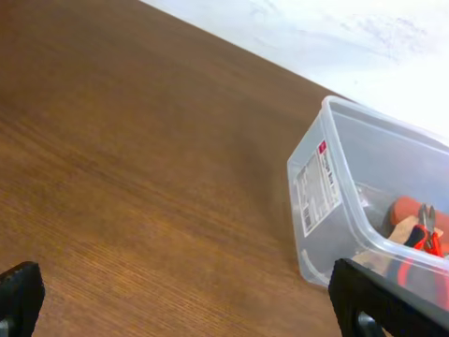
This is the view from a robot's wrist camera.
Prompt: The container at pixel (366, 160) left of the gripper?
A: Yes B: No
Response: B

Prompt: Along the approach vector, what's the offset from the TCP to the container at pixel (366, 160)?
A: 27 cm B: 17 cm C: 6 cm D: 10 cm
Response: A

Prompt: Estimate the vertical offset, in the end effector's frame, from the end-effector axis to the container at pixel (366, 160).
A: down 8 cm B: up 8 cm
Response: A

